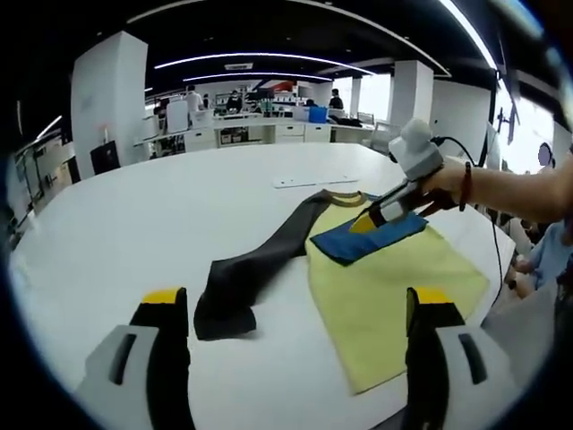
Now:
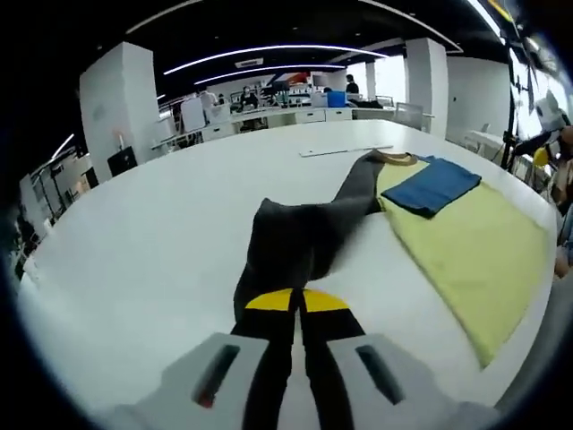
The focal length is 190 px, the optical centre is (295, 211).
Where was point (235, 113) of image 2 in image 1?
[218, 116]
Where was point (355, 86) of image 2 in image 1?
[339, 100]
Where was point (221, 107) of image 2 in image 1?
[205, 113]
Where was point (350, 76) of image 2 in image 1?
[335, 90]
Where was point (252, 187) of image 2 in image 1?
[228, 216]
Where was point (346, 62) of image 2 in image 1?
[333, 75]
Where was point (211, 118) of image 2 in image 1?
[194, 122]
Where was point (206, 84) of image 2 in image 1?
[194, 82]
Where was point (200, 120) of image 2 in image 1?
[183, 123]
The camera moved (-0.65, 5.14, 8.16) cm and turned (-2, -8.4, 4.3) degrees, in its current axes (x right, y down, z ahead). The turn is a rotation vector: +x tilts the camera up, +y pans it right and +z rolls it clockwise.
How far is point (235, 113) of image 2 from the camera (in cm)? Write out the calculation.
Same point in image 1: (218, 116)
Lens distortion: too large to triangulate
Depth by eye ≈ 430.5 cm
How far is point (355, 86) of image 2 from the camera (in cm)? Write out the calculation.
Same point in image 1: (339, 100)
Lens distortion: too large to triangulate
Depth by eye ≈ 389.6 cm
